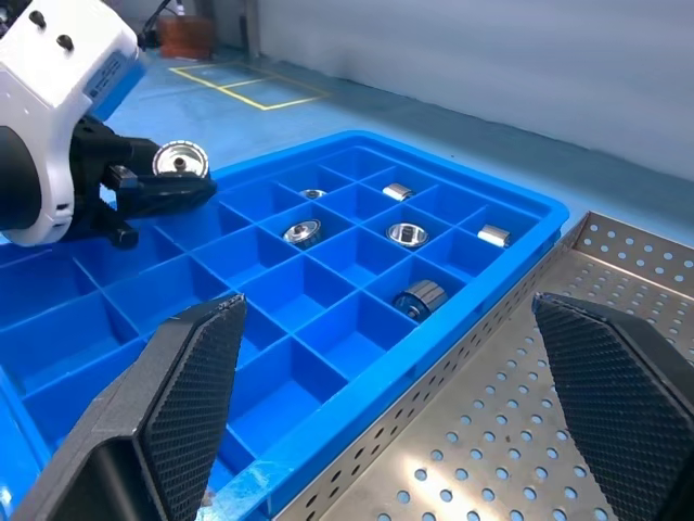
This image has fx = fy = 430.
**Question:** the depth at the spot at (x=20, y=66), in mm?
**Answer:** Approximately 174 mm.

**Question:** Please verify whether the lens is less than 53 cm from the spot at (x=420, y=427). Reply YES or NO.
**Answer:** YES

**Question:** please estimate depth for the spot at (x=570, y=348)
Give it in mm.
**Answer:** 88 mm from the camera.

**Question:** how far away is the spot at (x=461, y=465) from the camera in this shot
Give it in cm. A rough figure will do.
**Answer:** Looks like 24 cm.

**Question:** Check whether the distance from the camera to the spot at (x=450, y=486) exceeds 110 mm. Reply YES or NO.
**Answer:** YES

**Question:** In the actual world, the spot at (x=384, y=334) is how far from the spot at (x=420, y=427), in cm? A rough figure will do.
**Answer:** It's about 6 cm.

